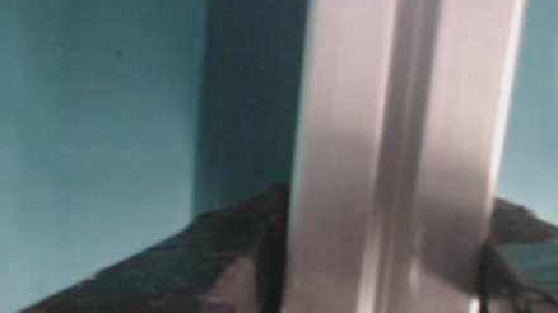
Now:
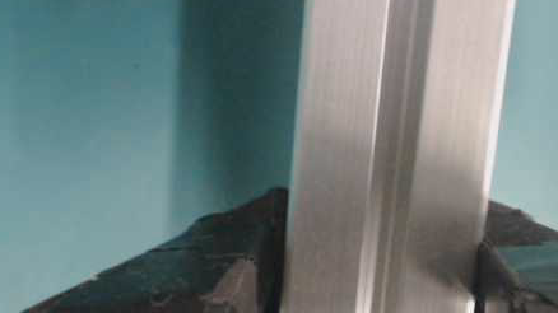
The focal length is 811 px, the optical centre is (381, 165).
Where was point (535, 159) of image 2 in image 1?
out of view
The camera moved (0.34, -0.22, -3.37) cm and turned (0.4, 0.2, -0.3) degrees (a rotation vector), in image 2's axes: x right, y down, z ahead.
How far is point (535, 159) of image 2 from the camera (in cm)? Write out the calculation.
Match in image 1: out of view, so can't triangulate
Estimated depth ≈ 21.5 cm
